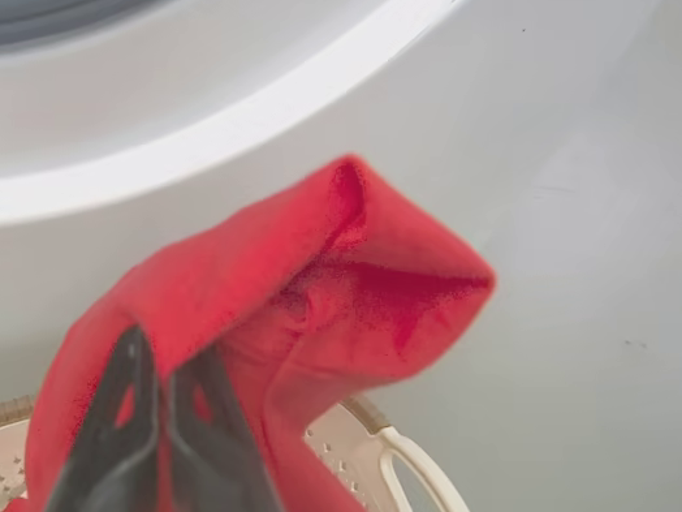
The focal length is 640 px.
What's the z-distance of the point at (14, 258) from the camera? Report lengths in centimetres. 30.6 centimetres
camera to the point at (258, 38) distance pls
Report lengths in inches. 11.5 inches
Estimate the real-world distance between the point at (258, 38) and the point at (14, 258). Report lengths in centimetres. 16.1 centimetres
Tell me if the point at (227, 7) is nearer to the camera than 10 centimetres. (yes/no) No
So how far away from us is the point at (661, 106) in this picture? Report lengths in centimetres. 86.3 centimetres
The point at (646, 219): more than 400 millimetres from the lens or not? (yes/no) Yes
